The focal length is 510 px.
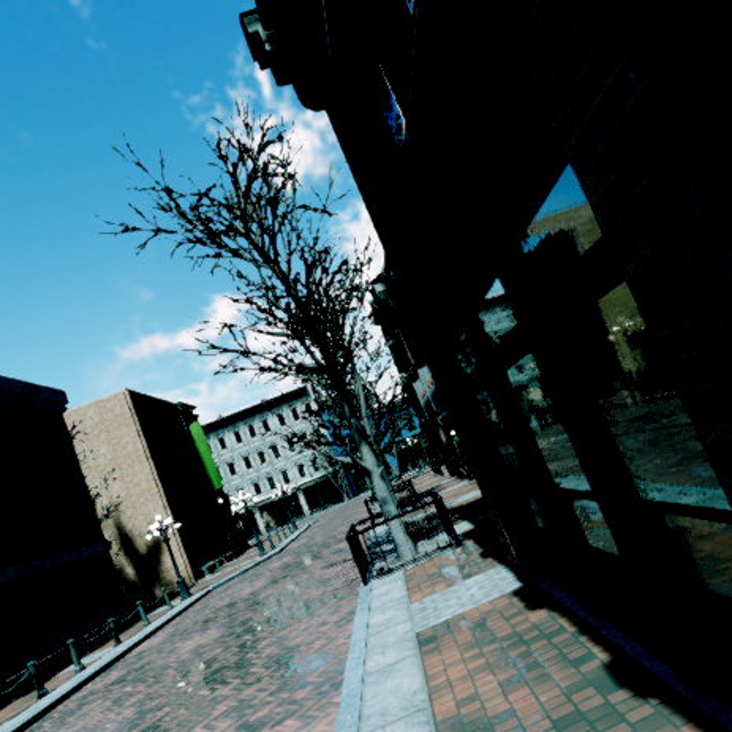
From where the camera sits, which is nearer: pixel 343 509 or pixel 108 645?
pixel 108 645

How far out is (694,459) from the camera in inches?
88.6

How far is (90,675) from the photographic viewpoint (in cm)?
1244

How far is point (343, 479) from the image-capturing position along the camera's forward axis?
5259 cm

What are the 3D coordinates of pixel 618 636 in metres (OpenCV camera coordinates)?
(2.02, 2.17, 3.72)

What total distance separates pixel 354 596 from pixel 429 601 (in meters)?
3.22

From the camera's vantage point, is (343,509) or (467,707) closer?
(467,707)

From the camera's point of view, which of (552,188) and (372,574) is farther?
(372,574)

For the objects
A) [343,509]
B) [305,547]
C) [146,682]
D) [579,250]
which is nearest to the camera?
[579,250]

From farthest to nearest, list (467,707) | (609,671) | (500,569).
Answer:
1. (500,569)
2. (467,707)
3. (609,671)

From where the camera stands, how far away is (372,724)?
4140 mm

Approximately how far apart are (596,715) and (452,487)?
18516mm

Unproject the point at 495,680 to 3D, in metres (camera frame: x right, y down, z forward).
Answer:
(1.11, 2.70, 4.03)

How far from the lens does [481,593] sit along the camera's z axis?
20.6 feet

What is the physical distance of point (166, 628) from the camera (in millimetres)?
15953

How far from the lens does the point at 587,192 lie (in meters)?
1.87

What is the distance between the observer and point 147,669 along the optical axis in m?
11.0

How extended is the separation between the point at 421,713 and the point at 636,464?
112 inches

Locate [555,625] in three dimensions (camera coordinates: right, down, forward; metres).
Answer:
(1.84, 2.52, 4.57)

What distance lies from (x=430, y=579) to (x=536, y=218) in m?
6.79

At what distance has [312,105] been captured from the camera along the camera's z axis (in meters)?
7.63

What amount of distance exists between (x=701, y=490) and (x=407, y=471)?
177ft

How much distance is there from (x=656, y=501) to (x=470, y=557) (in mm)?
6310
